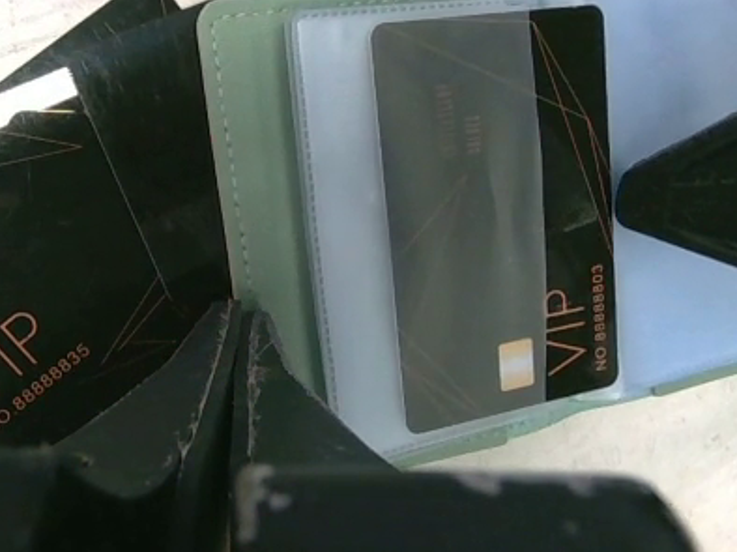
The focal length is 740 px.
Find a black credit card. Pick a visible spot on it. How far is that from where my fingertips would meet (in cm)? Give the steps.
Where the fingertips would meet: pixel (240, 325), depth ≈ 14.9 cm
Black credit card: pixel (491, 101), depth ≈ 15.3 cm
Forward = object depth - fingertip depth = 15.3 - 14.9 = 0.4 cm
Right of the fingertips ≈ 5.2 cm
Down from the fingertips ≈ -4.6 cm
Straight-line distance = √(forward² + right² + down²) = √(0.4² + 5.2² + (-4.6)²) = 7.0 cm
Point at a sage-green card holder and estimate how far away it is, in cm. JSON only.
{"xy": [262, 146], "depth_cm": 14.7}
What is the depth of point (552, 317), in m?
0.16
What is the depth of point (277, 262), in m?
0.15
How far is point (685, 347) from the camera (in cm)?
17.7
